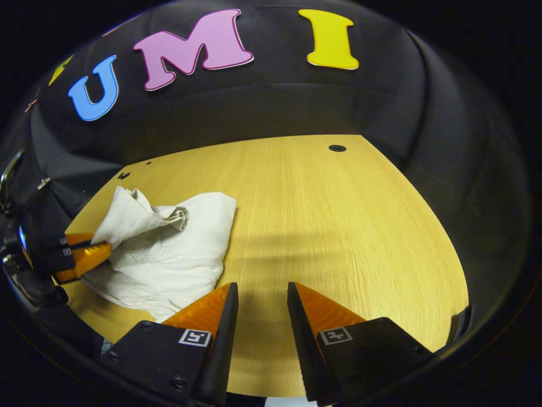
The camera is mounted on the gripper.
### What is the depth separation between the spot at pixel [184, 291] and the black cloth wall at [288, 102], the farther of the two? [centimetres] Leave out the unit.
30.7

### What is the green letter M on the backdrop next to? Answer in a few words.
The M is pink, beside a blue U.

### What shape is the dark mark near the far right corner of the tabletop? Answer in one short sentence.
The dark mark looks like a small oval.

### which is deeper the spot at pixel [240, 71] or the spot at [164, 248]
spot at pixel [240, 71]

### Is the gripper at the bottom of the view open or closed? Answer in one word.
Open

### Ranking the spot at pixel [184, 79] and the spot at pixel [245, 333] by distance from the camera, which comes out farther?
spot at pixel [184, 79]

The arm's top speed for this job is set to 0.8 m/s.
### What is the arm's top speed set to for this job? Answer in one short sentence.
The arm's top speed is set to 0.8 m/s.

